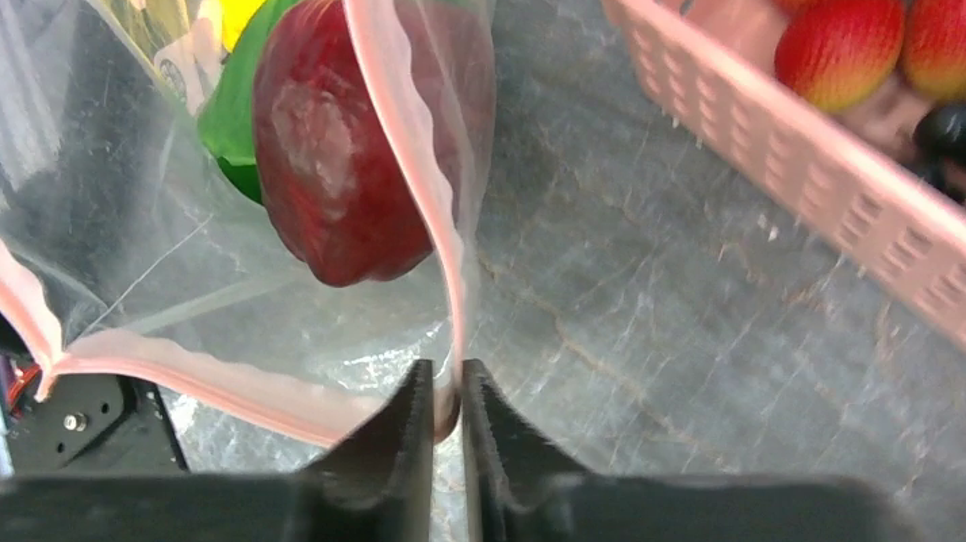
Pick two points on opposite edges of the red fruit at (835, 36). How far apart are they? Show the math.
Physical size ≈ 3.4 cm
Edge pixels: (802, 13), (888, 74)
Size in the image = √((888 − 802)² + (74 − 13)²) = 105 px
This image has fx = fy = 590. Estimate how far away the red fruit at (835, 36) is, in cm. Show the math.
Distance = focal length × physical size / size in the image = 590 × 3.4 / 105 = 19.1 cm
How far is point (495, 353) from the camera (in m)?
0.25
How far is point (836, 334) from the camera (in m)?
0.20
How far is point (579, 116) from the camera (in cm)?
25.8
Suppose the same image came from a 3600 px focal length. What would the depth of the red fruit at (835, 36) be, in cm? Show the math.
Distance = focal length × physical size / size in the image = 3600 × 3.4 / 105 = 116.6 cm
